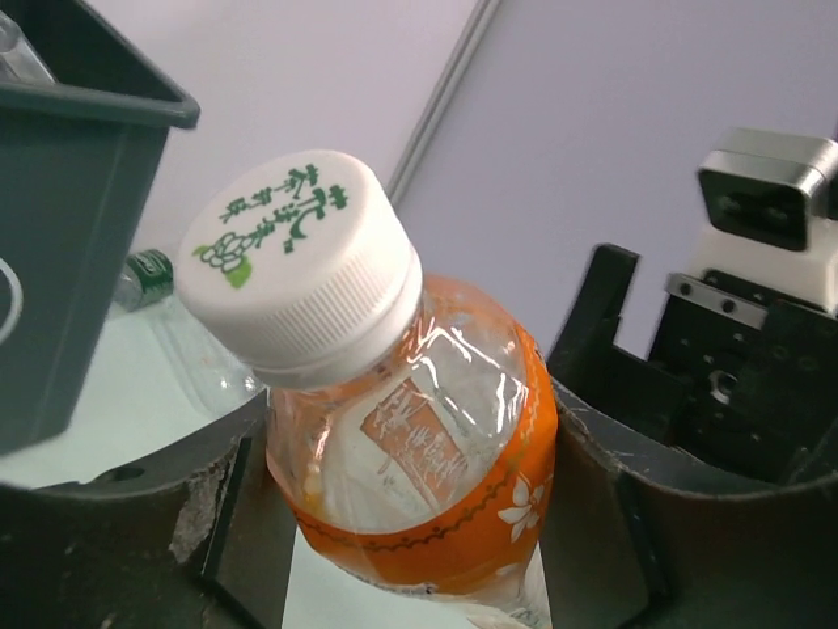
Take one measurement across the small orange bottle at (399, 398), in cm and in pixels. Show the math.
True size ≈ 5.7 cm
Edge pixels: (269, 467), (526, 333)
Size in the image = √((526 − 269)² + (467 − 333)²) = 290 px
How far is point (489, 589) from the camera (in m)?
0.106
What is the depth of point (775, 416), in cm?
20.2
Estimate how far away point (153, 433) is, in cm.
52.4
